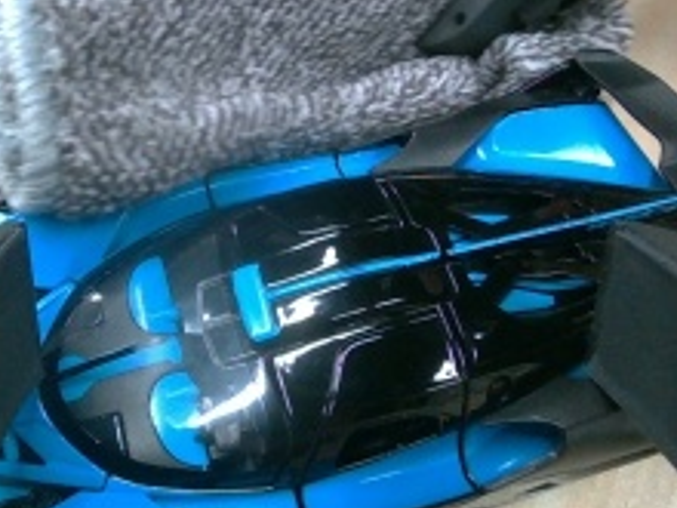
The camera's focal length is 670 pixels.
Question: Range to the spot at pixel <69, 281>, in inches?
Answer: It's roughly 4.1 in from the lens.

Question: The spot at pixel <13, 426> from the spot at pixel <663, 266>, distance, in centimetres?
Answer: Looks like 8.6 cm.

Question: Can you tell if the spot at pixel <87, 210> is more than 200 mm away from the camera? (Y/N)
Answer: N

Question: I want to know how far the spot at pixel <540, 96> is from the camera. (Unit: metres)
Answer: About 0.129 m from the camera.

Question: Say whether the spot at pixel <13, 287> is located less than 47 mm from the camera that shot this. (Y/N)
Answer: N

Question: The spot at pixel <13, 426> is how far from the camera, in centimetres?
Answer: Around 9.1 cm.

